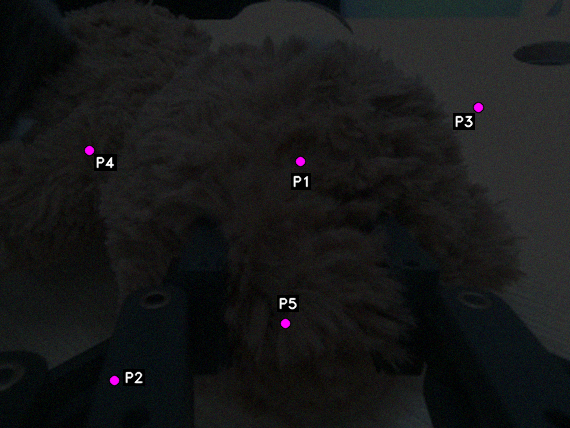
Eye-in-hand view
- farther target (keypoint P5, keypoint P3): keypoint P3
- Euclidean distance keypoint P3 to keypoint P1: 24.2 cm
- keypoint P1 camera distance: 8.2 cm
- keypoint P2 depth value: 4.8 cm
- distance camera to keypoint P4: 16.2 cm
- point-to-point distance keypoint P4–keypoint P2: 14.0 cm
